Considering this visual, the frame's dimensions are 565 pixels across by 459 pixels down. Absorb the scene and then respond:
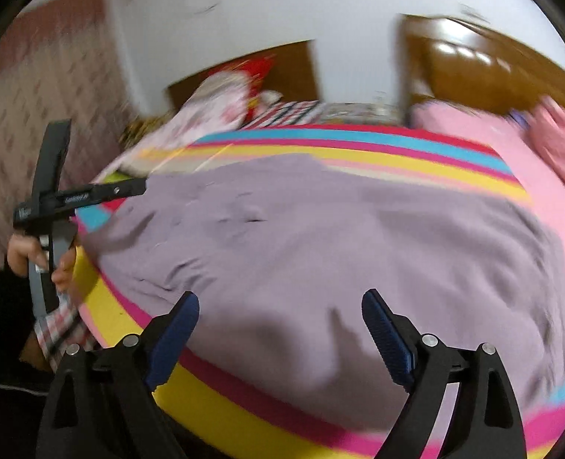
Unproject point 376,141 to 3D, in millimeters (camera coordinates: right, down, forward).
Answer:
(175, -164, 378)

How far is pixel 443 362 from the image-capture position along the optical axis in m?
0.052

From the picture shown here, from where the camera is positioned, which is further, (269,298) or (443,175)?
(443,175)

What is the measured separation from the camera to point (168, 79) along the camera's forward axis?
66.08 inches

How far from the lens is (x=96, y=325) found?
0.650 feet

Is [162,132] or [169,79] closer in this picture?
[162,132]

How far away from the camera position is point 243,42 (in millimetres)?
1271

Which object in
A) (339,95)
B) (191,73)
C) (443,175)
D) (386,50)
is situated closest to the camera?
(443,175)

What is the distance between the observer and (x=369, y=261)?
0.197 m

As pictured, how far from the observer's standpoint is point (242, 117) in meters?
1.177

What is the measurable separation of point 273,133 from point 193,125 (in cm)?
102.5

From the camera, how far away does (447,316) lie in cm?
13.5

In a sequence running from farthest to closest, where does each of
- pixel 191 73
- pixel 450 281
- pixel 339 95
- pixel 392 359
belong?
pixel 191 73 → pixel 339 95 → pixel 450 281 → pixel 392 359

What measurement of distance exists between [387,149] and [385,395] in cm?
36.3

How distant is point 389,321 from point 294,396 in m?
0.098

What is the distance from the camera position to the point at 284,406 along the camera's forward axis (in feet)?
0.414

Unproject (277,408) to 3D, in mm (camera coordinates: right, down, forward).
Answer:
(-3, 126, 126)

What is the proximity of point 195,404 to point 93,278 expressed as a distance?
26.9 cm

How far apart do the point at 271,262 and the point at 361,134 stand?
333 mm

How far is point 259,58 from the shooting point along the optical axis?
129.1 cm

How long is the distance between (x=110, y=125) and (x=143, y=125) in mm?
430

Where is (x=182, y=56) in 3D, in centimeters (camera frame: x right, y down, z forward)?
(-89.2, -156.1, 146.4)

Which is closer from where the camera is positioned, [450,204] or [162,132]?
[450,204]
